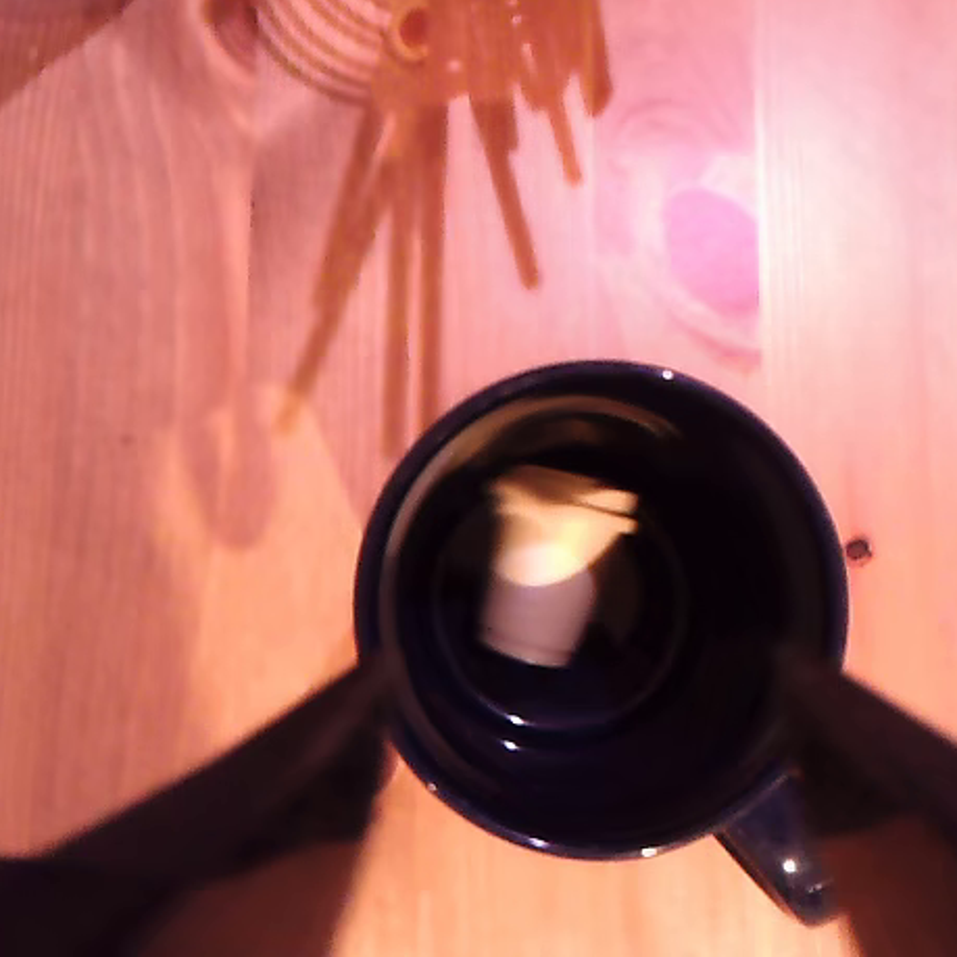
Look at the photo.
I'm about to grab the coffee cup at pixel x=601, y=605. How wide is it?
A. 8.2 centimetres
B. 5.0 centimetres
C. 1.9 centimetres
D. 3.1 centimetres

A. 8.2 centimetres

